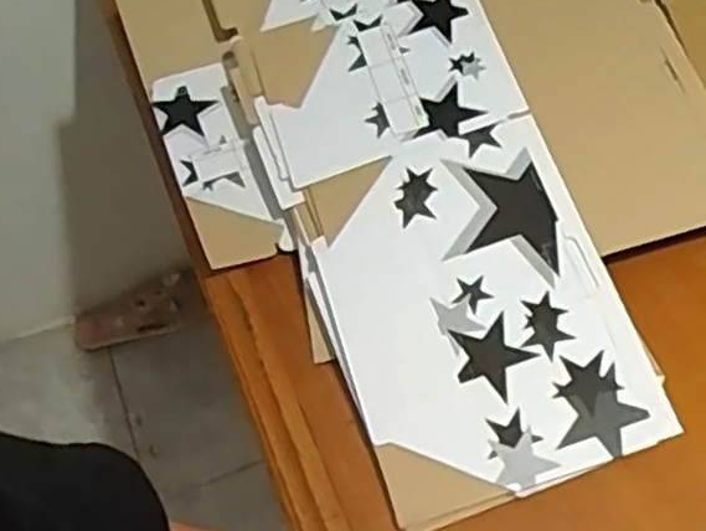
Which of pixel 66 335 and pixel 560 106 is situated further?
pixel 66 335

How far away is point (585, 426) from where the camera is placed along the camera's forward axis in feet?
1.976

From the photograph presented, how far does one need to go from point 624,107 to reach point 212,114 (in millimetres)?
355

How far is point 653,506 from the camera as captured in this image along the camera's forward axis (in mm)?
596

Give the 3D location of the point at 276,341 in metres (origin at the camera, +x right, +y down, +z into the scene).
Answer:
(-0.061, 0.060, 0.694)

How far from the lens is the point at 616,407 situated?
1.978 feet

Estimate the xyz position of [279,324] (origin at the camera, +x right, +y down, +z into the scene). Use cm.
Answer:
(-5.9, 4.7, 70.2)

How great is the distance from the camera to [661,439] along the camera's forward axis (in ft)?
1.938

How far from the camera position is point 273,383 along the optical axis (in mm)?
674

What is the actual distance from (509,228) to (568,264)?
0.172ft

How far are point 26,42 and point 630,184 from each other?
74.5 centimetres

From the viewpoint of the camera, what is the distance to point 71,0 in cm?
102.6

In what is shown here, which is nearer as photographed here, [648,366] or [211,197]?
[648,366]

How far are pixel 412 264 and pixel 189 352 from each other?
930 mm

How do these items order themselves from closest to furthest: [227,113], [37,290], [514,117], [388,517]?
[388,517] < [514,117] < [227,113] < [37,290]

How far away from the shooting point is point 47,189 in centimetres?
126.4

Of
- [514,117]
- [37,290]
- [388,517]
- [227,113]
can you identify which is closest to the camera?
[388,517]

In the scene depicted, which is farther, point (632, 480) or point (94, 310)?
point (94, 310)

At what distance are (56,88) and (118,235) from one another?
12.12 inches

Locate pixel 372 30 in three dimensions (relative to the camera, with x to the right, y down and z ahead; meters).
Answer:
(0.017, -0.204, 0.755)

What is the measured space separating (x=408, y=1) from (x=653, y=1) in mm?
211

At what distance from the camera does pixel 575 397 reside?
61.2cm

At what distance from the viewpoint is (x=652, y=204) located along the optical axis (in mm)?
691
